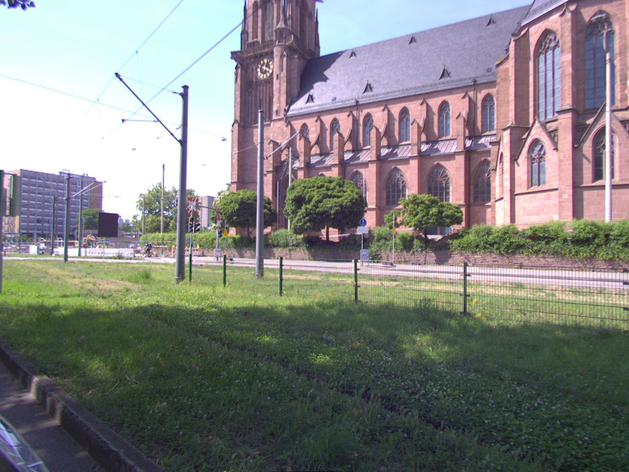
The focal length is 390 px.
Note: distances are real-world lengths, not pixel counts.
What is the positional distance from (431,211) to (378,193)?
59.0 feet

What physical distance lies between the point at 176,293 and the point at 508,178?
30989mm

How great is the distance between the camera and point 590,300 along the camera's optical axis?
11.1 meters

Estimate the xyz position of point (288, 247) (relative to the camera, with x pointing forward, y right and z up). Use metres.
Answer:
(40.52, -2.70, -1.15)

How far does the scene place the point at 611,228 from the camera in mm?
23644

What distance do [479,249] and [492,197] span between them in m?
12.5

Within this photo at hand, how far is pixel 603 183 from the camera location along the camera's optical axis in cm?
2859

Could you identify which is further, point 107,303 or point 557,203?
point 557,203

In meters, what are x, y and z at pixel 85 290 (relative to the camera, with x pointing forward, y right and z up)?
(12.47, -7.26, -1.67)

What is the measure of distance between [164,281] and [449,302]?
1124 centimetres

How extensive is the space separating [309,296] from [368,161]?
127 feet

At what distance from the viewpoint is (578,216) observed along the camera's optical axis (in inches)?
1154

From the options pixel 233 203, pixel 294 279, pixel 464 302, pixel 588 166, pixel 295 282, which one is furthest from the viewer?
pixel 233 203

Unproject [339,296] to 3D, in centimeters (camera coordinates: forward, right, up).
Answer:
(1127, 72, -170)

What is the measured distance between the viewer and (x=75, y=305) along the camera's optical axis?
8.71 meters

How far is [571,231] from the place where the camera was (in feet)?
81.7

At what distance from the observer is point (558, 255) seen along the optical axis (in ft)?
82.8

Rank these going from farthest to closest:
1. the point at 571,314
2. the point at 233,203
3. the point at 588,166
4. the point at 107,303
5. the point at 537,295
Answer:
1. the point at 233,203
2. the point at 588,166
3. the point at 537,295
4. the point at 107,303
5. the point at 571,314

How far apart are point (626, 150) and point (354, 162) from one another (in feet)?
91.7

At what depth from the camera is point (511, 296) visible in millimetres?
11428

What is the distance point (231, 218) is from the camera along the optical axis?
43204mm

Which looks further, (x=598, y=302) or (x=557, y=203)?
(x=557, y=203)
